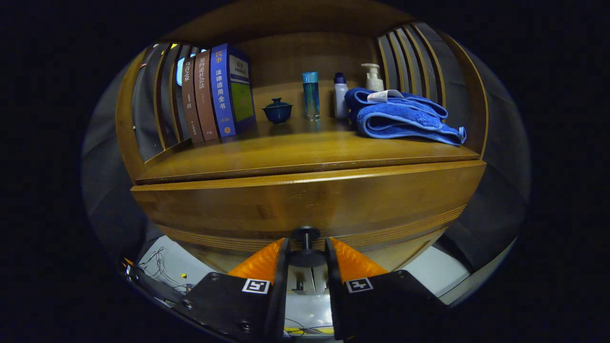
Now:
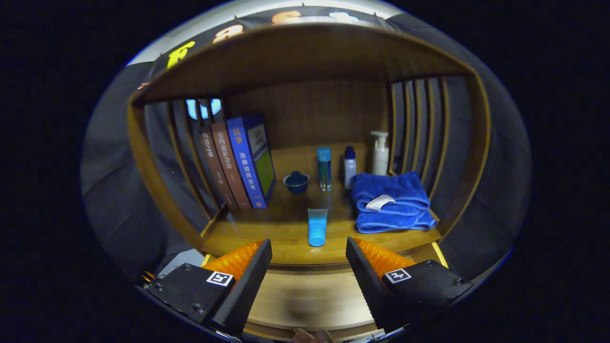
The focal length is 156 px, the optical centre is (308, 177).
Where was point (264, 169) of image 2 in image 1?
[241, 97]
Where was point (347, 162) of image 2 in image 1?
[337, 85]
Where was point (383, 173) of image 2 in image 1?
hidden
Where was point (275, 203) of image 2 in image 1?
[249, 133]
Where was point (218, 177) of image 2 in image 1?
[188, 101]
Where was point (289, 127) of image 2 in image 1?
[275, 66]
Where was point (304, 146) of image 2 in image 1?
[289, 84]
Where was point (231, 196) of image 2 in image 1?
[197, 124]
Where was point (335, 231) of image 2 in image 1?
[327, 137]
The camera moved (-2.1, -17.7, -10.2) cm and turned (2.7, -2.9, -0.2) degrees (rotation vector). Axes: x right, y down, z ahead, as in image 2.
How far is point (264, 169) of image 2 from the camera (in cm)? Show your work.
Match in image 1: (241, 97)
Lens distortion: too large to triangulate
Depth by eye ≈ 42.0 cm
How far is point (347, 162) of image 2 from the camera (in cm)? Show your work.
Match in image 1: (337, 85)
Lens distortion: too large to triangulate
Depth by eye ≈ 40.8 cm
